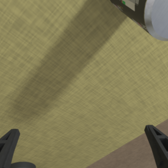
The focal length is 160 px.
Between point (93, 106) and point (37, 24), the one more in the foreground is point (37, 24).
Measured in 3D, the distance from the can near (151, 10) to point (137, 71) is 210 millimeters.
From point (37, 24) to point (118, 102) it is 248 millimeters.
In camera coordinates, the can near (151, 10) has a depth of 126 millimeters.
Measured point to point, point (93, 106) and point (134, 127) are 170 millimeters apart.
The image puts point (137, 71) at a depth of 326 millimeters.
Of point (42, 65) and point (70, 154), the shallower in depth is point (42, 65).
